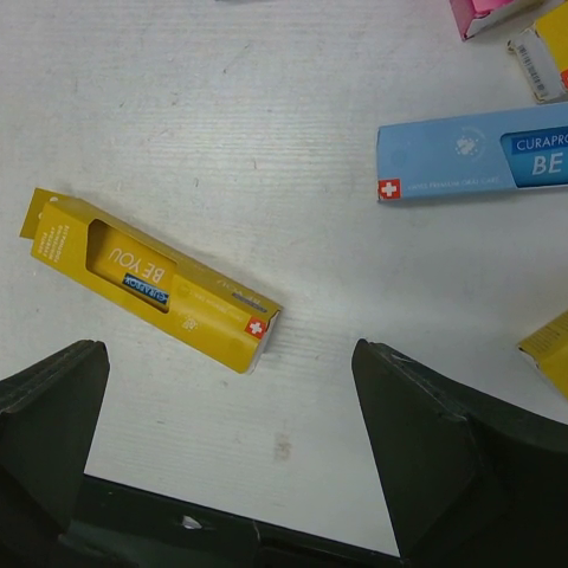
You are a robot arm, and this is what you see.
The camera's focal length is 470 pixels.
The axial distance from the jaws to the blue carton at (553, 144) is 105 mm.
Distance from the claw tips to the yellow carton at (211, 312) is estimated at 118 mm.
